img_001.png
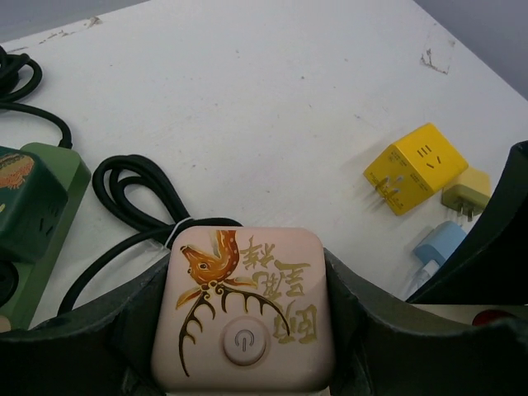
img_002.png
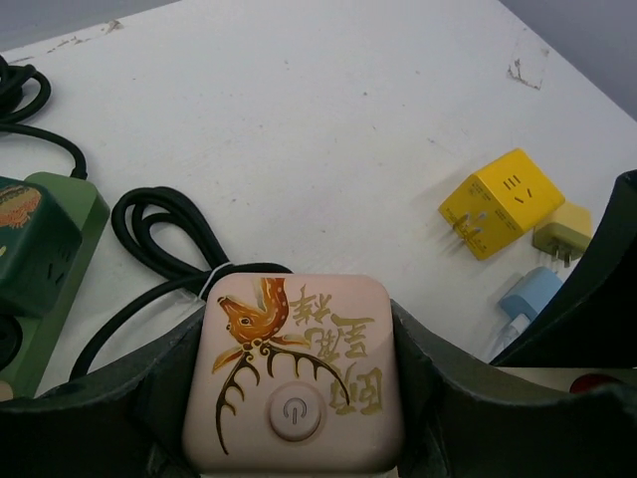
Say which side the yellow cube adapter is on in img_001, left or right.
right
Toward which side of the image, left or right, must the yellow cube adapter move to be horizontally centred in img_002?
left
